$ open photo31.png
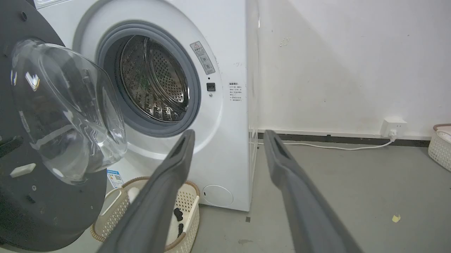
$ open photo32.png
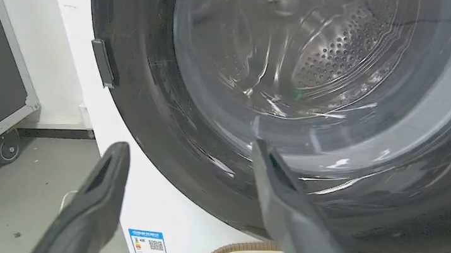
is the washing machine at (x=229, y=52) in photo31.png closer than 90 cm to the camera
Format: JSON {"result": true}
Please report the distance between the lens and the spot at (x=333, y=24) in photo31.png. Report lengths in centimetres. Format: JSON {"result_cm": 73.4}
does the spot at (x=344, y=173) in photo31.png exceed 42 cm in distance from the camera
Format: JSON {"result": true}
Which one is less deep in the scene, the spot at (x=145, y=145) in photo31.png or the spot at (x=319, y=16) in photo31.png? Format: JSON {"result": "spot at (x=145, y=145) in photo31.png"}
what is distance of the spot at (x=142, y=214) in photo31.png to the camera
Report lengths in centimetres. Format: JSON {"result_cm": 6.1}
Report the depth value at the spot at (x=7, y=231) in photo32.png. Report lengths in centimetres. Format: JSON {"result_cm": 75.6}
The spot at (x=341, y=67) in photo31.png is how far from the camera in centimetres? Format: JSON {"result_cm": 80.1}
